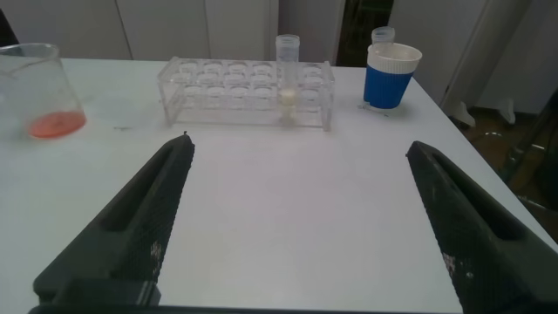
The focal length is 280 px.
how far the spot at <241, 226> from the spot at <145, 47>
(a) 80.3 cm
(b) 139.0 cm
(b) 139.0 cm
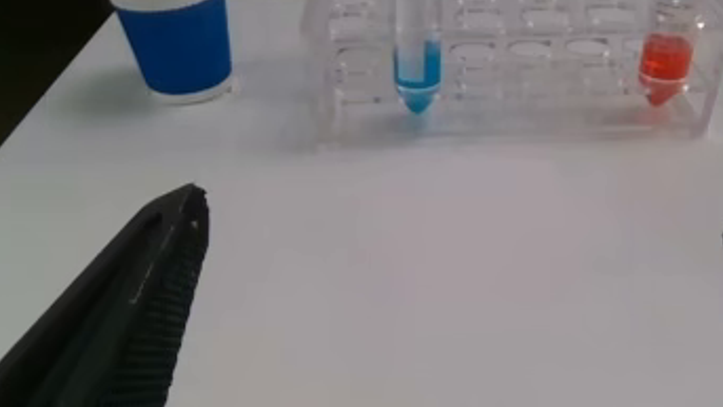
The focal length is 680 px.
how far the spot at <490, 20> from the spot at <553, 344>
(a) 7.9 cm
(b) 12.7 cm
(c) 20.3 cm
(c) 20.3 cm
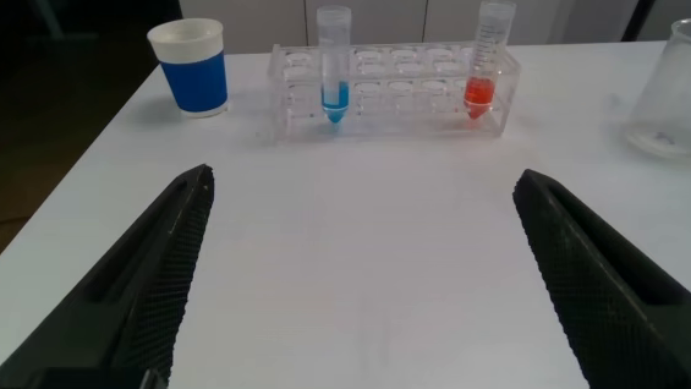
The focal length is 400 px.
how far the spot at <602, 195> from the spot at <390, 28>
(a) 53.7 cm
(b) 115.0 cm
(b) 115.0 cm
